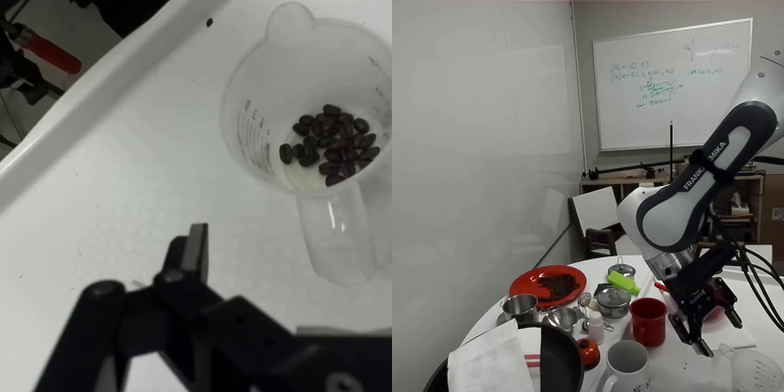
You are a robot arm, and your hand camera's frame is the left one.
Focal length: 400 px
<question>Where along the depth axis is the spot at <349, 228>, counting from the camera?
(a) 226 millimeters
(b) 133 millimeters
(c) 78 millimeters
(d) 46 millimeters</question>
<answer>(a)</answer>
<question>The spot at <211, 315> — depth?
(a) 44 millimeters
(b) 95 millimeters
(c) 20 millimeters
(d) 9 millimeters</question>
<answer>(b)</answer>
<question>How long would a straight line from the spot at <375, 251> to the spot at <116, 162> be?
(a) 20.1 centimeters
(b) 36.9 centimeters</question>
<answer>(a)</answer>
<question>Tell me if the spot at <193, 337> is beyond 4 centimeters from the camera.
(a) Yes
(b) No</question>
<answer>(a)</answer>
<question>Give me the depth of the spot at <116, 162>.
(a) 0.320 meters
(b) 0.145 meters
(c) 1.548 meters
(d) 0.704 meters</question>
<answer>(a)</answer>
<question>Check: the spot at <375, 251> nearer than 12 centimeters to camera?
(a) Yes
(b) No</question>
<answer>(b)</answer>
